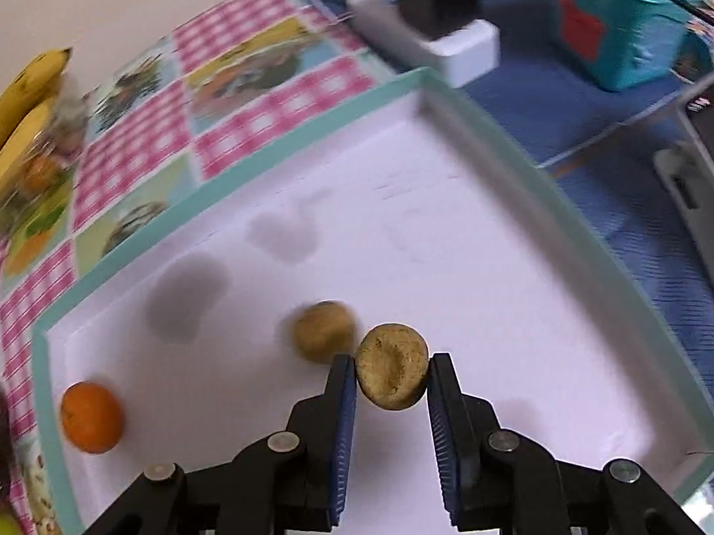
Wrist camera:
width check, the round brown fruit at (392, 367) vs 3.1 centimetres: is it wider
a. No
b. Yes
a.
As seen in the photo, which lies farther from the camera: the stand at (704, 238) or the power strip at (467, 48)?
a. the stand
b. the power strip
b.
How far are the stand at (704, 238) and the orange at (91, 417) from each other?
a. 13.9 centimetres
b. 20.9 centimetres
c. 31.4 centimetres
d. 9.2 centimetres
c.
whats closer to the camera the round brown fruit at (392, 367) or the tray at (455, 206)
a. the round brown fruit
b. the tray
a.
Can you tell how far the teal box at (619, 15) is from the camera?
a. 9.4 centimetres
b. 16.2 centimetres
b.
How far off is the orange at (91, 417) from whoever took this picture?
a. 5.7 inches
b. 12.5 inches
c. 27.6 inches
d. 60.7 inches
a.
